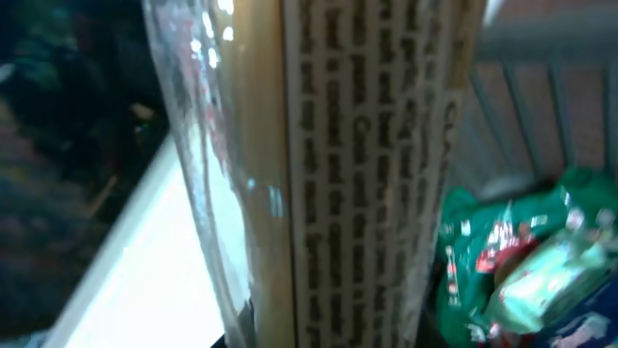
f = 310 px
### Which one is less deep in the scene, the basket wall at (541, 97) or the surface at (162, 188)? Answer in JSON.
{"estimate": "basket wall at (541, 97)"}

### Quick one: the surface at (492, 144) or the surface at (585, 179), which is farther out from the camera? Answer in JSON.
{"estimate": "surface at (492, 144)"}

### How far back from the lens is the surface at (541, 242) (mm)? A rough figure will do. Answer in JSON.
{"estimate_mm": 300}

### Work out how far the surface at (522, 96) is from the camera's viewpoint. Report lengths in mm. A rough figure will do. Answer in JSON.
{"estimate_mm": 300}

### Length of the straight line joining the surface at (585, 179) and the basket wall at (541, 97) (mm)? A rough figure will do. Answer in JSON.
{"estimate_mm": 103}

### Roughly how far is the surface at (492, 144) from the surface at (162, 188) in the actual scene (mm)? A rough figure will do. Answer in JSON.
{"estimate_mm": 384}

